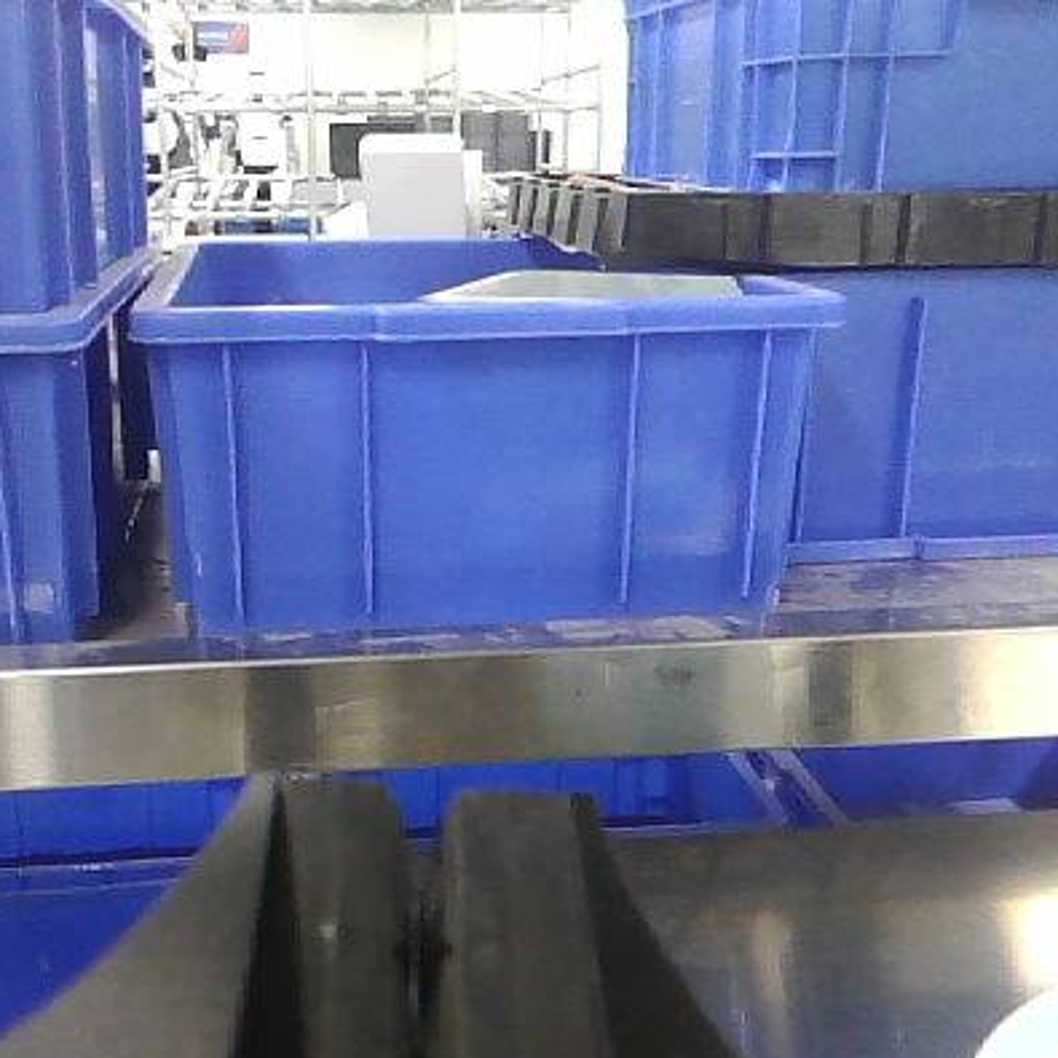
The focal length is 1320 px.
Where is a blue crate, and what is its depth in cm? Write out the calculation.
Pixel: (384, 462)
Edges: (158, 440), (800, 414)
Size in the image = sqrt((800 - 158)^2 + (440 - 414)^2) = 643 px
Actual size: about 31.4 cm
Depth = focal length * actual size / size in the image = 1320 * 31.4 / 643 = 64.5 cm
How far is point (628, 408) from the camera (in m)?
0.643
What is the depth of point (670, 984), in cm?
9.1
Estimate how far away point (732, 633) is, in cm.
65.2
